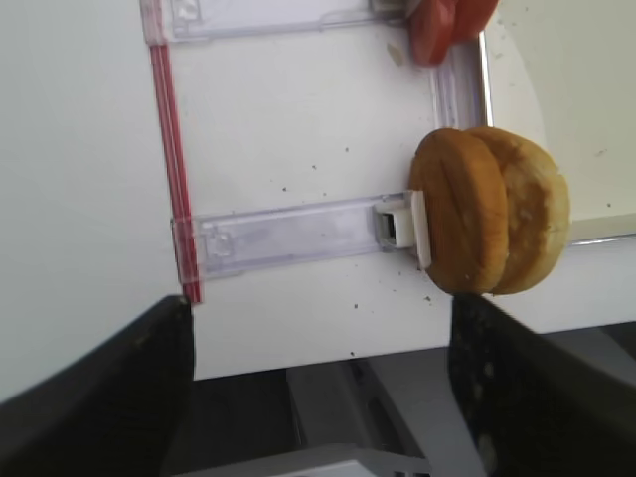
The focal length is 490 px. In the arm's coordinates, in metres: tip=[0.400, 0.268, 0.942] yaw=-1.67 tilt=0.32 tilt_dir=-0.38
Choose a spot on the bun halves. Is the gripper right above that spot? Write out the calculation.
Bun halves: at (491, 223)
Where the gripper would land: (291, 241)
Error right in the picture ≈ 0.083 m
Error up in the picture ≈ 0.018 m
Picture right, in the arm's axes = (cos(yaw), sin(yaw)) = (cos(-1.67), sin(-1.67)) = (-0.099, -0.995)
Picture up, in the arm's axes = (-sin(yaw), cos(yaw)) = (0.995, -0.099)
Move = error right × picture right + error up × picture up = 0.083 × (-0.099, -0.995) + 0.018 × (0.995, -0.099) = (0.010, -0.084) m
Goal = tip + move = (0.400, 0.268) + (0.010, -0.084) = (0.410, 0.184) m
Length of the move = √(0.010² + (-0.084)²) = 0.085 m
Lined up (within 0.02 m)? 0.085 ≥ 0.02, so no
